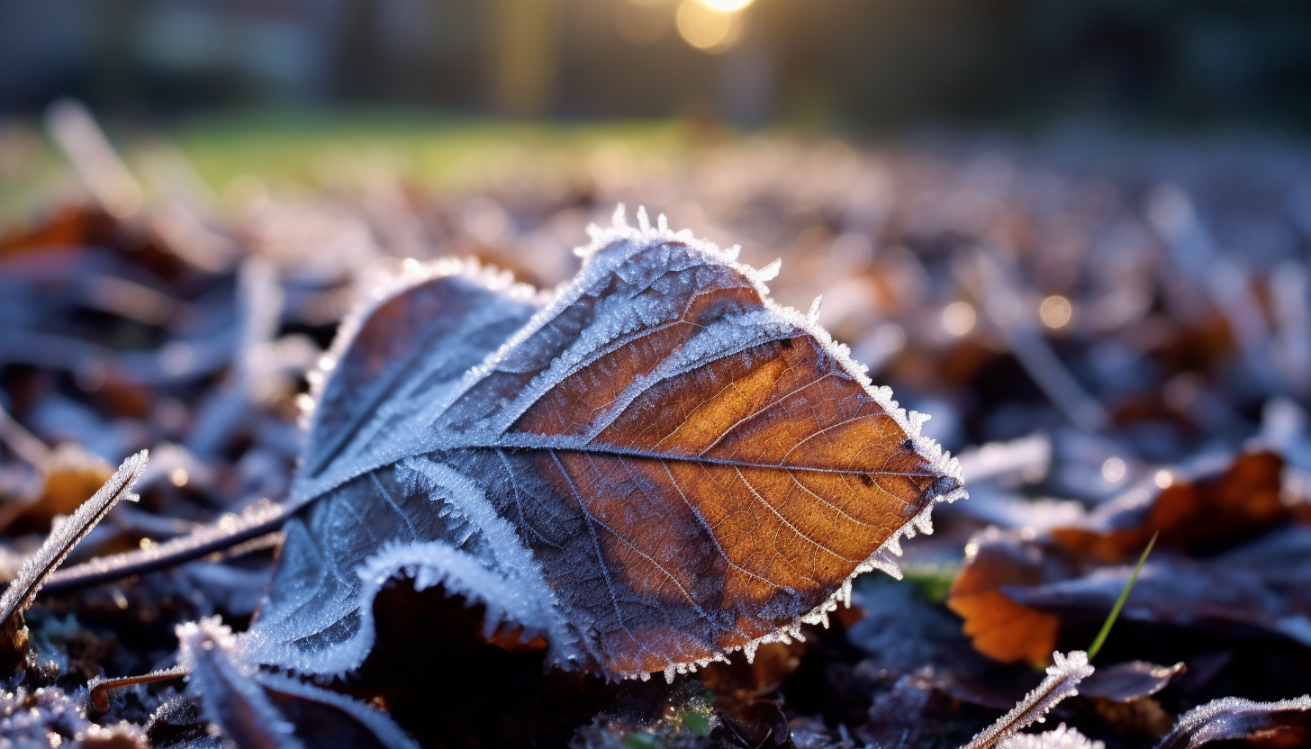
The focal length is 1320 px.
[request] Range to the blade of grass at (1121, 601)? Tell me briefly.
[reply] Estimated at 15.5 centimeters.
